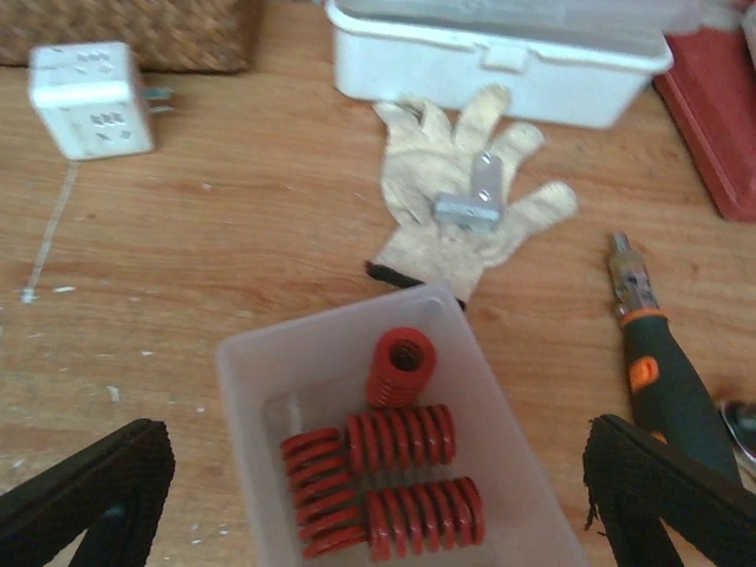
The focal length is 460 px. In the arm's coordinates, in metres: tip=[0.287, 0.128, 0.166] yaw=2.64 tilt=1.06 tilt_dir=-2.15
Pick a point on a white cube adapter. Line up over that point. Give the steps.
White cube adapter: pixel (85, 85)
Where the gripper would land: (346, 512)
Gap right in the image ≈ -0.173 m
Gap up in the image ≈ 0.230 m
Image right, in the arm's axes = (cos(yaw), sin(yaw)) = (cos(2.64), sin(2.64)) = (-0.877, 0.481)
Image up, in the arm's axes = (-sin(yaw), cos(yaw)) = (-0.481, -0.877)
Move = gap right × image right + gap up × image up = -0.173 × (-0.877, 0.481) + 0.230 × (-0.481, -0.877) = (0.041, -0.285) m
New position = tip + move = (0.287, 0.128) + (0.041, -0.285) = (0.328, -0.157) m
Distance to move = √(0.041² + (-0.285)²) = 0.288 m
Lined up before the move (within 0.02 m)? 0.288 ≥ 0.02, so no
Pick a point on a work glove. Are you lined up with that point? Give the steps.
Work glove: pixel (431, 154)
Where the gripper would land: (346, 512)
Gap right in the image ≈ 0.058 m
Gap up in the image ≈ 0.254 m
Image right, in the arm's axes = (cos(yaw), sin(yaw)) = (cos(2.64), sin(2.64)) = (-0.877, 0.481)
Image up, in the arm's axes = (-sin(yaw), cos(yaw)) = (-0.481, -0.877)
Move = gap right × image right + gap up × image up = 0.058 × (-0.877, 0.481) + 0.254 × (-0.481, -0.877) = (-0.173, -0.195) m
New position = tip + move = (0.287, 0.128) + (-0.173, -0.195) = (0.114, -0.067) m
Distance to move = √((-0.173)² + (-0.195)²) = 0.261 m
Lined up (within 0.02 m)? 0.261 ≥ 0.02, so no
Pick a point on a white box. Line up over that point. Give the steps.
White box: pixel (579, 77)
Where the gripper would land: (346, 512)
Gap right in the image ≈ 0.170 m
Gap up in the image ≈ 0.306 m
Image right, in the arm's axes = (cos(yaw), sin(yaw)) = (cos(2.64), sin(2.64)) = (-0.877, 0.481)
Image up, in the arm's axes = (-sin(yaw), cos(yaw)) = (-0.481, -0.877)
Move = gap right × image right + gap up × image up = 0.170 × (-0.877, 0.481) + 0.306 × (-0.481, -0.877) = (-0.296, -0.187) m
New position = tip + move = (0.287, 0.128) + (-0.296, -0.187) = (-0.009, -0.059) m
Distance to move = √((-0.296)² + (-0.187)²) = 0.350 m
Lined up before the move (within 0.02 m)? 0.350 ≥ 0.02, so no
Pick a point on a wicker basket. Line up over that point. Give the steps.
Wicker basket: pixel (171, 34)
Where the gripper would land: (346, 512)
Gap right in the image ≈ -0.144 m
Gap up in the image ≈ 0.315 m
Image right, in the arm's axes = (cos(yaw), sin(yaw)) = (cos(2.64), sin(2.64)) = (-0.877, 0.481)
Image up, in the arm's axes = (-sin(yaw), cos(yaw)) = (-0.481, -0.877)
Move = gap right × image right + gap up × image up = -0.144 × (-0.877, 0.481) + 0.315 × (-0.481, -0.877) = (-0.025, -0.346) m
New position = tip + move = (0.287, 0.128) + (-0.025, -0.346) = (0.262, -0.218) m
Distance to move = √((-0.025)² + (-0.346)²) = 0.347 m
Lined up before the move (within 0.02 m)? 0.347 ≥ 0.02, so no
